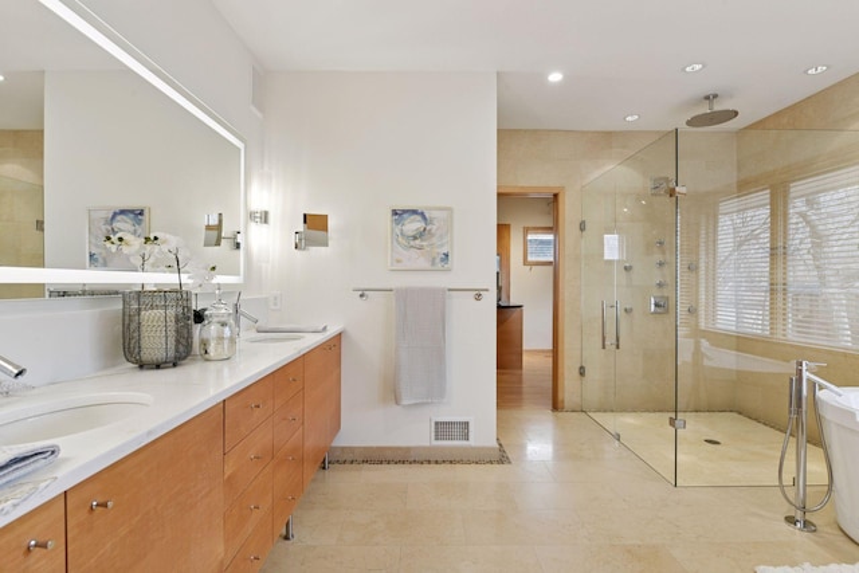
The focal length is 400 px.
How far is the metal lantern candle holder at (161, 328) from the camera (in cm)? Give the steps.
Opposite edges: (157, 289), (157, 368)
Real size ≈ 26.5 cm
Apparent size = 368 − 289 = 79 px
Distance = focal length × real size ÷ apparent size = 400 × 26.5 ÷ 79 = 134.2 cm
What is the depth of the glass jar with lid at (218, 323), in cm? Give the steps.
Opposite edges: (219, 286), (219, 360)
Real size ≈ 27.6 cm
Apparent size = 360 − 286 = 74 px
Distance = focal length × real size ÷ apparent size = 400 × 27.6 ÷ 74 = 149.2 cm
